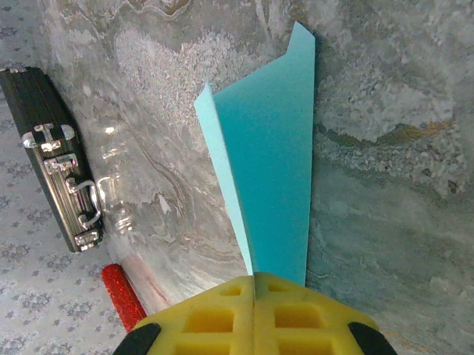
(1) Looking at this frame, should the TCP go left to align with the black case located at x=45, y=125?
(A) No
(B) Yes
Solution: B
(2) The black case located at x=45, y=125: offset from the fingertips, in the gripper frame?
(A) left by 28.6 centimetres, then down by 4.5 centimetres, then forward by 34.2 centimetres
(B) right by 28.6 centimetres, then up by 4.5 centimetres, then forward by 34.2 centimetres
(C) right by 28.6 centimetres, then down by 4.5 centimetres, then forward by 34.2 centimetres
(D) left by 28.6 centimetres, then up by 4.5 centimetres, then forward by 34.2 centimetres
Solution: A
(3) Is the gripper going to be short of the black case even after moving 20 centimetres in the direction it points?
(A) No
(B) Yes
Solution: B
